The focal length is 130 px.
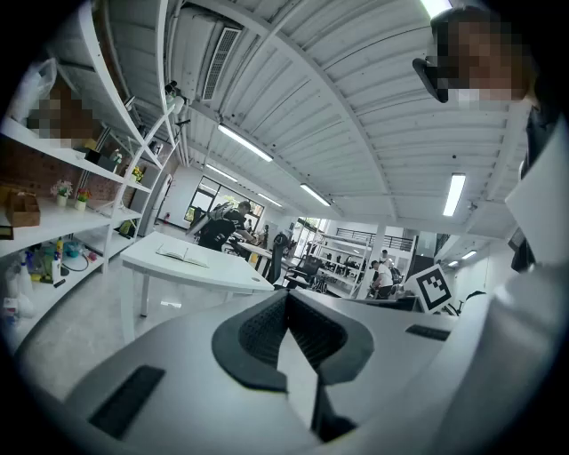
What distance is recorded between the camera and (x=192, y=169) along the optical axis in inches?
171.54

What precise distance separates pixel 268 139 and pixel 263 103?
860mm

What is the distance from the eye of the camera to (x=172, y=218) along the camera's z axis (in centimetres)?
411.9

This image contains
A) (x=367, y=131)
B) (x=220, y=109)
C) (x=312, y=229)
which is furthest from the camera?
(x=312, y=229)

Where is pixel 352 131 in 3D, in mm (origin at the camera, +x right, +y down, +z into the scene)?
(880, -1237, 1443)

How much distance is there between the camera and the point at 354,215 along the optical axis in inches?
164.64

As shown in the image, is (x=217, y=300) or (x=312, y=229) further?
(x=312, y=229)

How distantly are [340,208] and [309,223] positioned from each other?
1.199 metres

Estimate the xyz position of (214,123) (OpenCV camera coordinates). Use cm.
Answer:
(-137.0, -198.3, 205.5)

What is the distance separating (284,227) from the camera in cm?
481.8

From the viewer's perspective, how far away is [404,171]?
1.862 meters

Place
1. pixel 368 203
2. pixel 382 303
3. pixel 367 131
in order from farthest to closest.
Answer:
pixel 368 203
pixel 367 131
pixel 382 303

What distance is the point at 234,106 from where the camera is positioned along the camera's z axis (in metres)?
1.809

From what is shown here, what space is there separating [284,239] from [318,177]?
232.2 cm

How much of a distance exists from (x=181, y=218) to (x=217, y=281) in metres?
5.176

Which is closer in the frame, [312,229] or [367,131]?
[367,131]

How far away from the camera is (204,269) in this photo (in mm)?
622

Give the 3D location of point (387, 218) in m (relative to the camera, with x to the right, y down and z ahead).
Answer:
(3.139, -0.213, 3.569)

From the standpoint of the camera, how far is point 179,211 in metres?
4.235

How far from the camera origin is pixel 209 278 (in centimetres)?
54.9

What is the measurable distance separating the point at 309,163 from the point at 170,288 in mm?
3097

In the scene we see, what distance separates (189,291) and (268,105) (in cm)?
248.3

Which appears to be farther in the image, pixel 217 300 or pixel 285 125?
pixel 285 125
